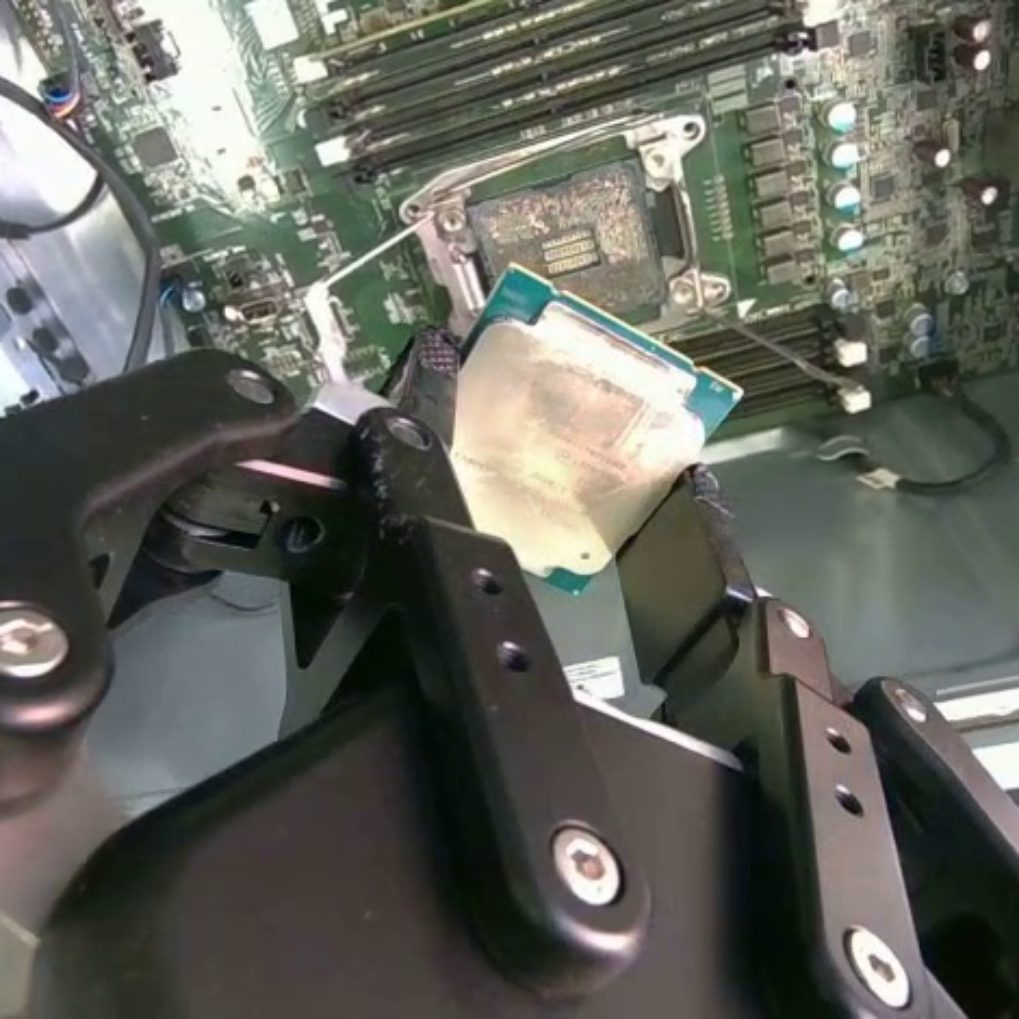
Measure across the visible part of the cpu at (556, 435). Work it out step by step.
Real size ≈ 4.1 cm
Opposite edges: (458, 381), (665, 495)
Size in the image = √((665 − 458)² + (495 − 381)²) = 236 px
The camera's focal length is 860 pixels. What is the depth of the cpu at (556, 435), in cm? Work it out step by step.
Distance = focal length × real size / size in the image = 860 × 4.1 / 236 = 14.9 cm
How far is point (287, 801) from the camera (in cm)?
6.2
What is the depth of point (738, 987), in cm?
6.6
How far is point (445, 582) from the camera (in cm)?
8.3
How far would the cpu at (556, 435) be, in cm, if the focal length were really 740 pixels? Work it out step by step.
Distance = focal length × real size / size in the image = 740 × 4.1 / 236 = 12.9 cm
